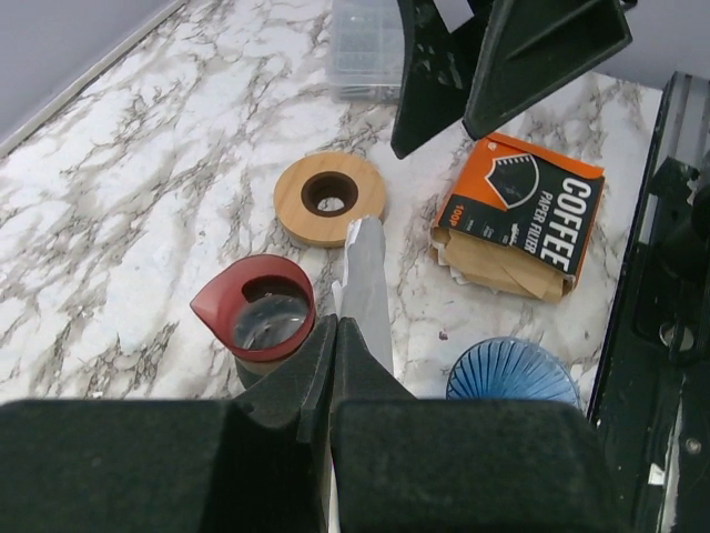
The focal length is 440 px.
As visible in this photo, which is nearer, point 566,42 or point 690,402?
point 566,42

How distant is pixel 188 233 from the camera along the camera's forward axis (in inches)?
18.66

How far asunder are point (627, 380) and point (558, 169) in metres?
0.214

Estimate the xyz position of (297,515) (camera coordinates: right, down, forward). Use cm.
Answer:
(-0.9, 3.7, 6.6)

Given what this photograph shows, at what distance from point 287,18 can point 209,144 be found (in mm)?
276

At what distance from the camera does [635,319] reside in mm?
420

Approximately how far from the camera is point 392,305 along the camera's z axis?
430mm

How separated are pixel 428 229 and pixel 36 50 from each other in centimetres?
54.9

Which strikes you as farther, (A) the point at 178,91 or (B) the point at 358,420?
(A) the point at 178,91

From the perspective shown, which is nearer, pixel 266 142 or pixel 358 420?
pixel 358 420

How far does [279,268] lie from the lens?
31.9 centimetres

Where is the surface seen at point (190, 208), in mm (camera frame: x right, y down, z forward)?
(-191, -72, 491)

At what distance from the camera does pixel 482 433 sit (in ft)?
0.104

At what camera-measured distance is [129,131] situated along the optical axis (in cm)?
55.1

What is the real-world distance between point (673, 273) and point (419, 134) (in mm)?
323

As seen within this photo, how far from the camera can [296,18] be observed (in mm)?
664

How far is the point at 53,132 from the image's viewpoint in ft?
1.808

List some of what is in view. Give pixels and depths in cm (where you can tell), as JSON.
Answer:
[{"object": "clear plastic box", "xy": [367, 44]}, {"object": "filter", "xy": [364, 279], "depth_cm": 17.0}]
